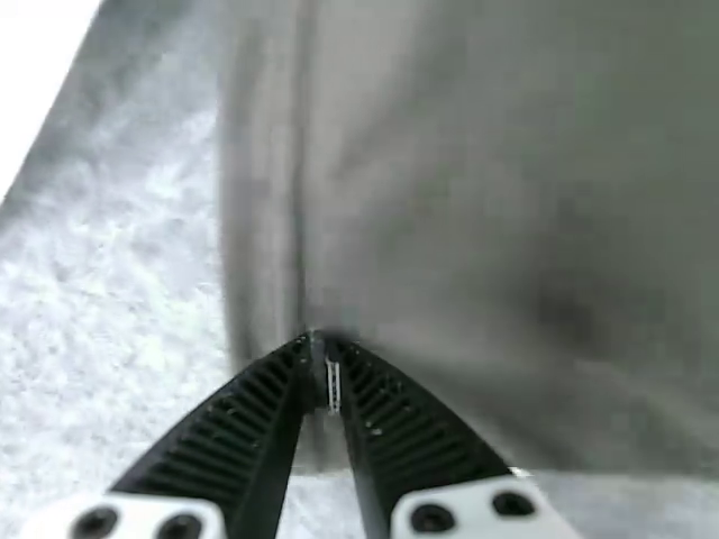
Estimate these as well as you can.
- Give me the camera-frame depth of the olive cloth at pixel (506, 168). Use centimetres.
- Around 12.6 centimetres
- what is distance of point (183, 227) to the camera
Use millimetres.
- Around 132 millimetres
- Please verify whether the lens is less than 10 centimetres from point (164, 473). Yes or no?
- Yes
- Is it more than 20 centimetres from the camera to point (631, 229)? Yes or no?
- No
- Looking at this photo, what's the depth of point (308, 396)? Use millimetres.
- Around 120 millimetres
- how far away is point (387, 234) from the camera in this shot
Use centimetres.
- Around 12.8 centimetres
